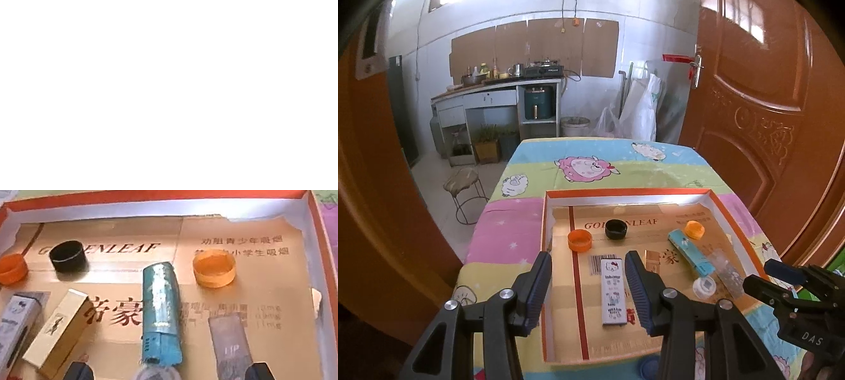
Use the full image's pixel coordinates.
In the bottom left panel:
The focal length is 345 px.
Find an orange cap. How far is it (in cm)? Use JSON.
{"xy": [11, 271], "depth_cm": 26.9}
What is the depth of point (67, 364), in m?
0.22
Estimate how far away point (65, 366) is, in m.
0.22
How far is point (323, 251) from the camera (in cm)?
22.2
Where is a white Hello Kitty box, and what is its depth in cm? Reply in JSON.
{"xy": [6, 339], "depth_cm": 22.3}
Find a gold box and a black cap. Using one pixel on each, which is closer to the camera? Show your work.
Gold box: pixel (61, 326), depth ≈ 21.7 cm
Black cap: pixel (67, 255), depth ≈ 28.0 cm
Depths: 21.7 < 28.0
Closer to the camera: gold box
